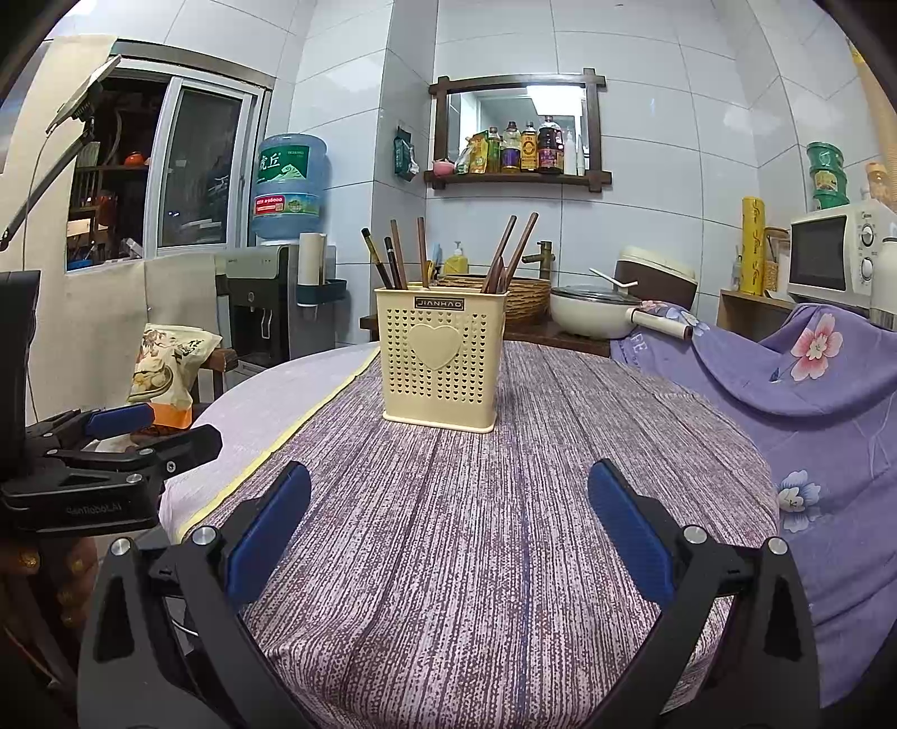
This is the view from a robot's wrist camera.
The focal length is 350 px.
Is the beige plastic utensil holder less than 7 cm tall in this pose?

No.

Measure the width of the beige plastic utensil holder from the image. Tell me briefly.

Approximately 13.0 cm.

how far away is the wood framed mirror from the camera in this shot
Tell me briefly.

Roughly 123.6 cm.

